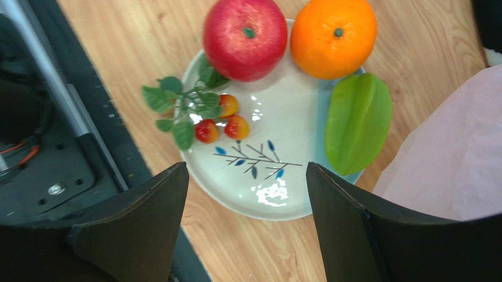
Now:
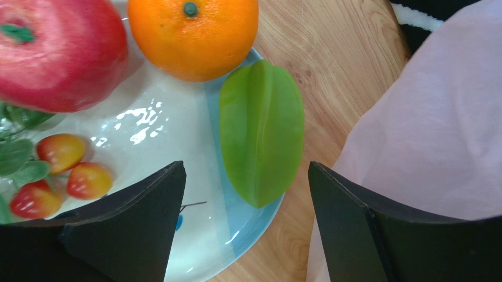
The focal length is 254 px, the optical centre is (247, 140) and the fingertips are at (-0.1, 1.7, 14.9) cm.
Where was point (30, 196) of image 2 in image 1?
[206, 127]
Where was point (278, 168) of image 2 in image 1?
[366, 148]
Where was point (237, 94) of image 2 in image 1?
[346, 92]
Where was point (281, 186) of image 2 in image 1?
[362, 163]
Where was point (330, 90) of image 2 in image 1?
[413, 108]
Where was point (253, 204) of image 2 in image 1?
[340, 172]
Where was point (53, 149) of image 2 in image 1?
[224, 102]
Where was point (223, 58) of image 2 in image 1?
[347, 65]
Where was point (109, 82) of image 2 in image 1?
[272, 67]
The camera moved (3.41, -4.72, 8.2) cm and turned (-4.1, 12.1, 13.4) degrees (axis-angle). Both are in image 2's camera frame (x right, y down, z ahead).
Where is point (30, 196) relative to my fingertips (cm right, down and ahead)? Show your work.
Same point in image 1: (206, 127)
Lens distortion: small
Without the rotation = (206, 127) rotated by (4.1, -12.1, -13.4) degrees = (144, 125)
Parallax in x = 144 - 30 = 114 px
Pixels from centre = 144 - 247 = -103 px
Depth = (focal length × move right - pixels from centre × move ahead) / parallax = (254 × 3.41 - (-103) × 8.2) / 114 = (866.14 - (-844.6)) / 114 = 1710.74 / 114 = 15.0 cm
Right of the camera ≈ -13.0 cm
Down from the camera ≈ 3.4 cm
From the fingertips = (right, down, depth) - fingertips = (-13.0, 3.4, 15.0) - (-0.1, 1.7, 14.9) = (-12.9, 1.7, 0.1) cm
Is that point where the fingertips would close? no
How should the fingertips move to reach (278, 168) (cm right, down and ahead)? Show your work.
Same point in image 1: (366, 148)
Lens distortion: small
Without the rotation = (366, 148) rotated by (4.1, -12.1, -13.4) degrees = (303, 110)
Parallax in y = 110 - 168 = -58 px
Pixels from centre = 110 - 140 = -30 px
Depth = (focal length × move down - pixels from centre × move ahead) / parallax = (254 × (-4.72) - (-30) × 8.2) / (-58) = (-1198.88 - (-246)) / (-58) = -952.88 / (-58) = 16.4 cm
Right of the camera = (x - centre x) × depth / focal length = (278 - 247) × 16.4 / 254 = 2.0 cm
Down from the camera = (y - centre y) × depth / focal length = (168 - 140) × 16.4 / 254 = 1.8 cm
From the fingertips = (right, down, depth) - fingertips = (2.0, 1.8, 16.4) - (-0.1, 1.7, 14.9) = (2.1, 0.1, 1.5) cm
Is that point where the fingertips would close? maybe
